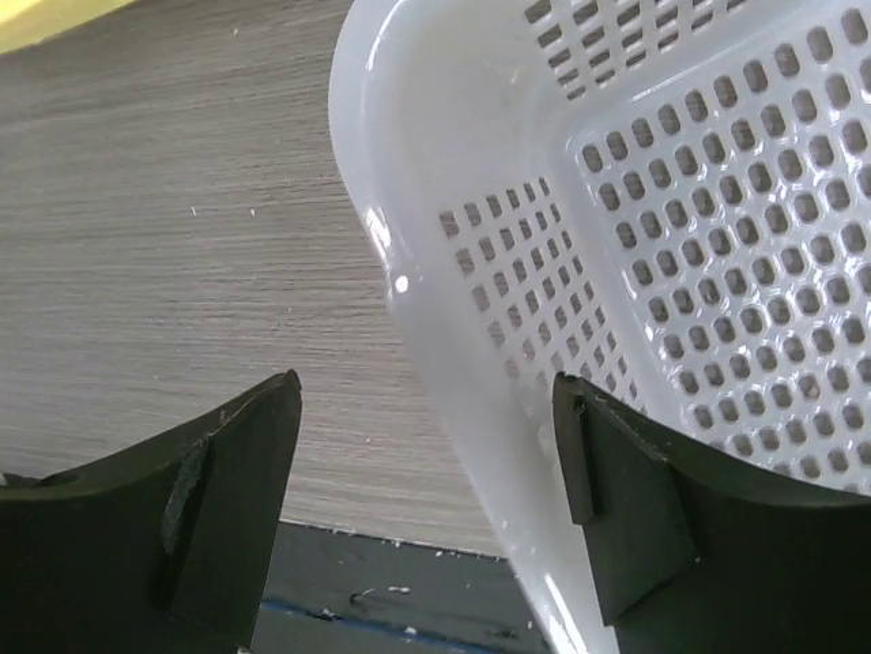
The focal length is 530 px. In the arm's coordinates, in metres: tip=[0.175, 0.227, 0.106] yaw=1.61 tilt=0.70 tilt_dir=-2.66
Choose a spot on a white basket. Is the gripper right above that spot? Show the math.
White basket: at (653, 206)
Where the gripper would land: (503, 319)
Gap right in the image ~ 0.057 m
Gap up in the image ~ 0.050 m
Image right, in the arm's axes = (cos(yaw), sin(yaw)) = (cos(1.61), sin(1.61)) = (-0.039, 0.999)
Image up, in the arm's axes = (-sin(yaw), cos(yaw)) = (-0.999, -0.039)
Move = gap right * image right + gap up * image up = 0.057 * (-0.039, 0.999) + 0.050 * (-0.999, -0.039) = (-0.052, 0.055) m
Goal = tip + move = (0.175, 0.227) + (-0.052, 0.055) = (0.123, 0.282) m
Length of the move = sqrt((-0.052)**2 + 0.055**2) = 0.076 m
Lined up (within 0.02 m)? 0.076 >= 0.02, so no
